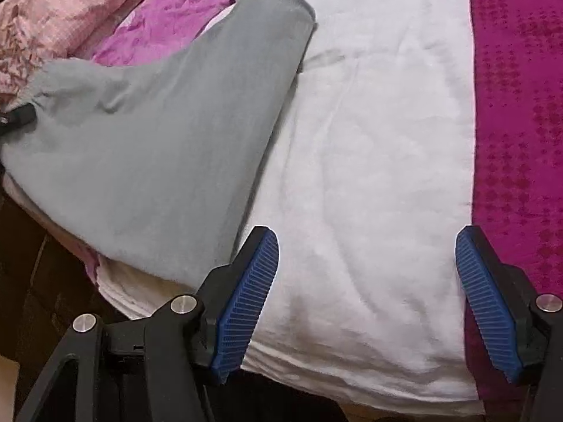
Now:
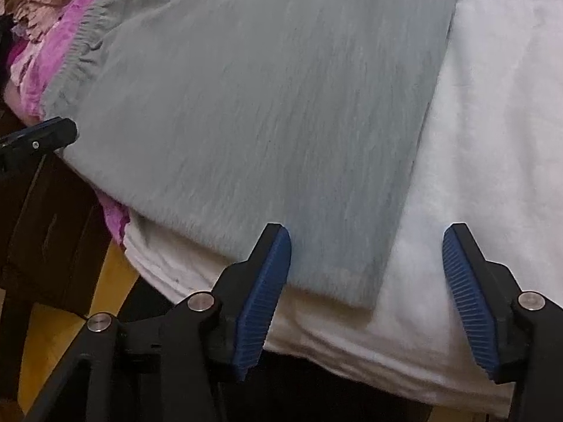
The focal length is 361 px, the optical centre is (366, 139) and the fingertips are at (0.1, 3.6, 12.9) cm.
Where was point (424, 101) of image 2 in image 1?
[257, 152]
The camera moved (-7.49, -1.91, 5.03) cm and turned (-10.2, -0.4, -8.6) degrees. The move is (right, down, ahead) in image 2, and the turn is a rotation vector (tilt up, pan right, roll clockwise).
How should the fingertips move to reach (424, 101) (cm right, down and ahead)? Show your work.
In image 1: (257, 152)
Lens distortion: small
Without the rotation = (257, 152) rotated by (10.2, 0.4, 8.6) degrees = (262, 71)
Parallax in x = 262 - 424 = -162 px
Pixels from centre = 262 - 366 = -104 px
Depth = (focal length × move right - pixels from centre × move ahead) / parallax = (361 × (-7.49) - (-104) × 5.03) / (-162) = (-2703.89 - (-523.12)) / (-162) = -2180.77 / (-162) = 13.5 cm
Right of the camera = (x - centre x) × depth / focal length = (424 - 366) × 13.5 / 361 = 2.2 cm
Down from the camera = (y - centre y) × depth / focal length = (101 - 139) × 13.5 / 361 = -1.4 cm
From the fingertips = (right, down, depth) - fingertips = (2.2, -1.4, 13.5) - (0.1, 3.6, 12.9) = (2.1, -5.0, 0.6) cm
Between the fingers? no
